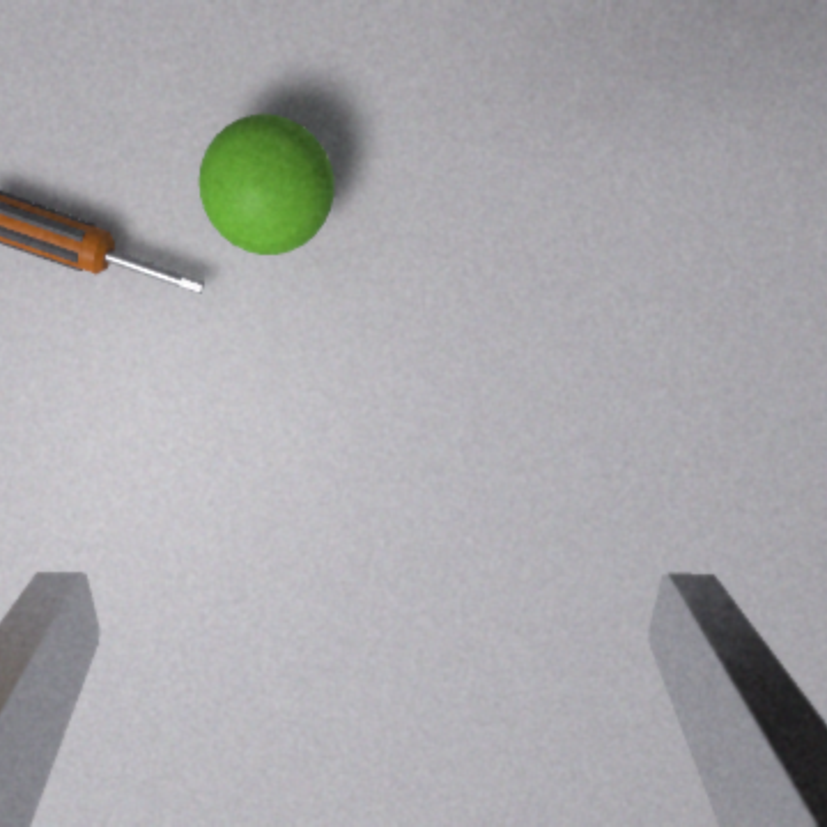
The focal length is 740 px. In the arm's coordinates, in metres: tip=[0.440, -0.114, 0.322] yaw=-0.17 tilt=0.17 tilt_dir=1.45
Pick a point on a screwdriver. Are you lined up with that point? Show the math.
Screwdriver: at (58, 237)
Where the gripper would land: (374, 290)
Gap right in the image ≈ -0.140 m
Gap up in the image ≈ 0.028 m
Image right, in the arm's axes = (cos(yaw), sin(yaw)) = (cos(-0.17), sin(-0.17)) = (0.986, -0.169)
Image up, in the arm's axes = (-sin(yaw), cos(yaw)) = (0.169, 0.986)
Move = gap right · image right + gap up · image up = -0.140 · (0.986, -0.169) + 0.028 · (0.169, 0.986) = (-0.133, 0.051) m
New position = tip + move = (0.440, -0.114) + (-0.133, 0.051) = (0.307, -0.063) m
Distance to move = √((-0.133)² + 0.051²) = 0.142 m
Lined up (within 0.02 m)? 0.142 ≥ 0.02, so no
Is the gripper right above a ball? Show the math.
Ball: at (267, 184)
Where the gripper would land: (374, 290)
Gap right in the image ≈ -0.041 m
Gap up in the image ≈ 0.051 m
Image right, in the arm's axes = (cos(yaw), sin(yaw)) = (cos(-0.17), sin(-0.17)) = (0.986, -0.169)
Image up, in the arm's axes = (-sin(yaw), cos(yaw)) = (0.169, 0.986)
Move = gap right · image right + gap up · image up = -0.041 · (0.986, -0.169) + 0.051 · (0.169, 0.986) = (-0.032, 0.057) m
New position = tip + move = (0.440, -0.114) + (-0.032, 0.057) = (0.408, -0.057) m
Distance to move = √((-0.032)² + 0.057²) = 0.065 m
Lined up (within 0.02 m)? 0.065 ≥ 0.02, so no
